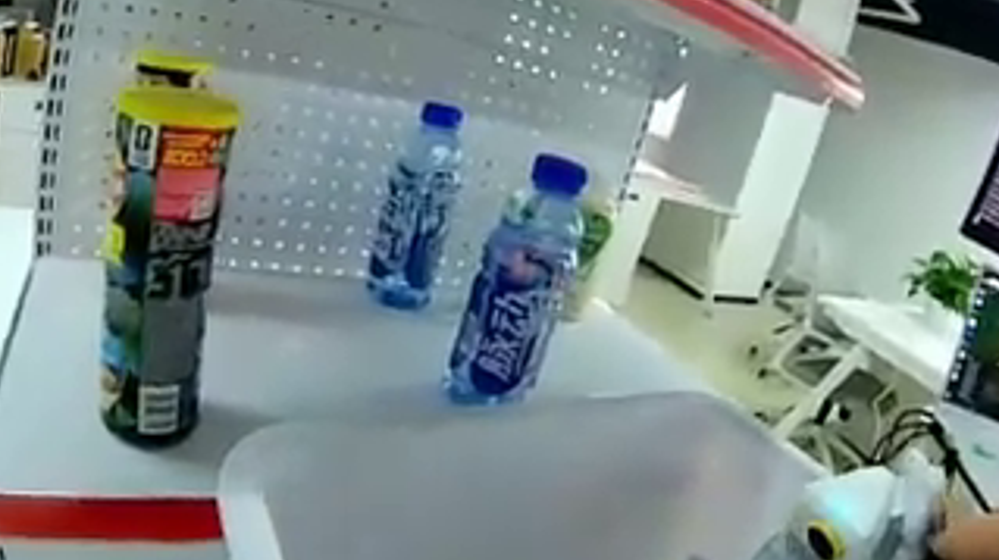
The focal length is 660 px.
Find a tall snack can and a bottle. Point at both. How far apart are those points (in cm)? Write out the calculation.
Tall snack can: at (176, 132), depth ≈ 29.2 cm
Bottle: at (524, 280), depth ≈ 46.8 cm
Offset in the image plane ≈ 19.2 cm
Depth offset = 46.8 − 29.2 = 17.6 cm
Distance = √(offset in the image plane² + depth offset²) = √(19.2² + 17.6²) = 26.0 cm
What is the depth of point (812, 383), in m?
2.502
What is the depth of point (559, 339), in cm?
72.1
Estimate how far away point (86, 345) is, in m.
0.439
